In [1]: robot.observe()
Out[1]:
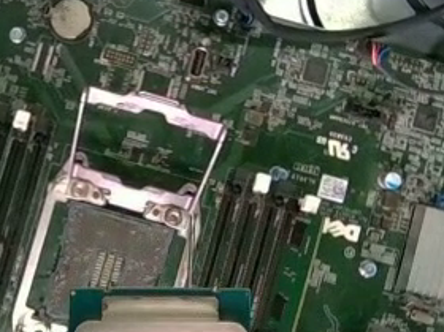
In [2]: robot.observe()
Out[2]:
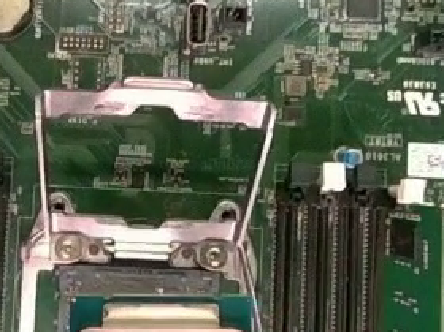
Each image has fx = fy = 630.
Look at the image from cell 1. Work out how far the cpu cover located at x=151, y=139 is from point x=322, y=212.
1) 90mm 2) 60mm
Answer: 1
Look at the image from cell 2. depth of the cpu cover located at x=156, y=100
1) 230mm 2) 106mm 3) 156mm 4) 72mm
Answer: 3
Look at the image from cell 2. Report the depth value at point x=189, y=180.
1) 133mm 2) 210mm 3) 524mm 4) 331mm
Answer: 2
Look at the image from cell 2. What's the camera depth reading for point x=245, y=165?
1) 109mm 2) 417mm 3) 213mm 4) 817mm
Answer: 3
